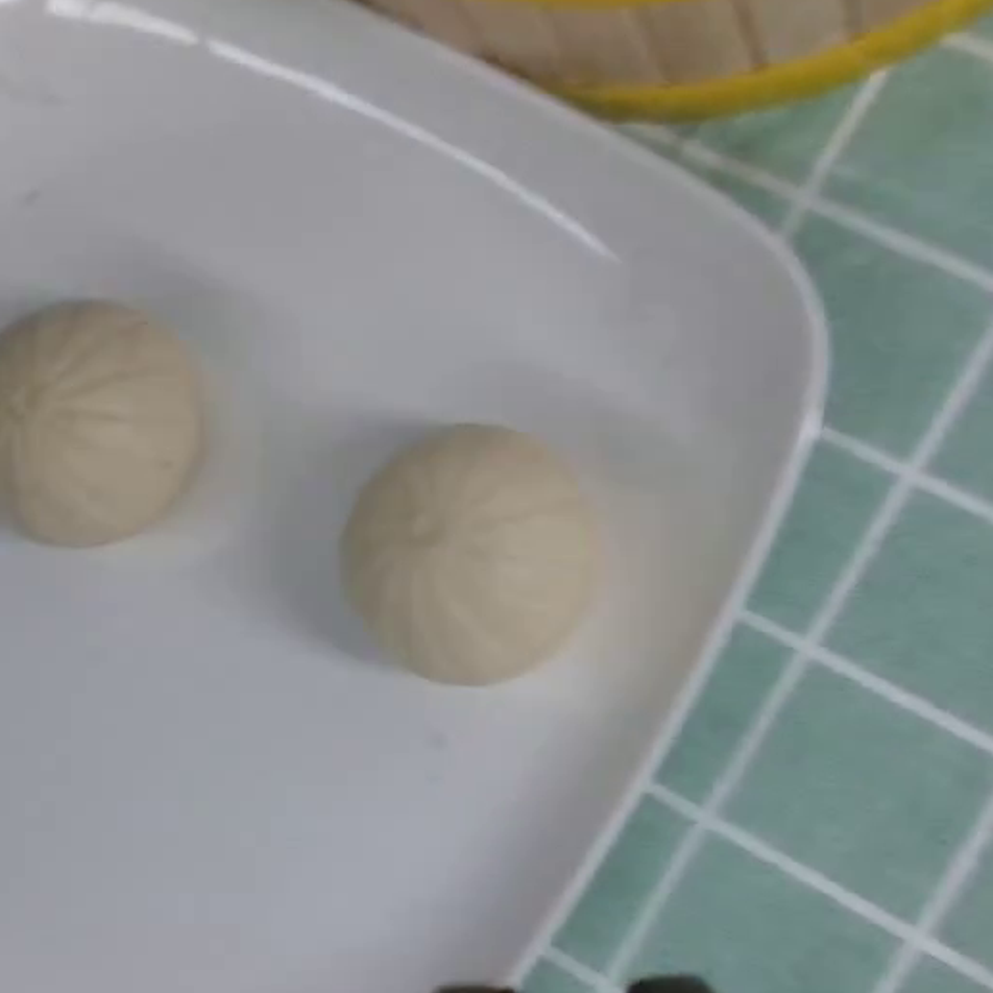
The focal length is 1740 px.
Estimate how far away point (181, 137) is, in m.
0.408
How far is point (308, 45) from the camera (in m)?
0.392
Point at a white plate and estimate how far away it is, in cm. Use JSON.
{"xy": [48, 788], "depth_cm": 40.5}
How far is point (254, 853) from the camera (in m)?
0.387
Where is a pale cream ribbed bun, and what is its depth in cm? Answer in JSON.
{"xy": [467, 552], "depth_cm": 34.6}
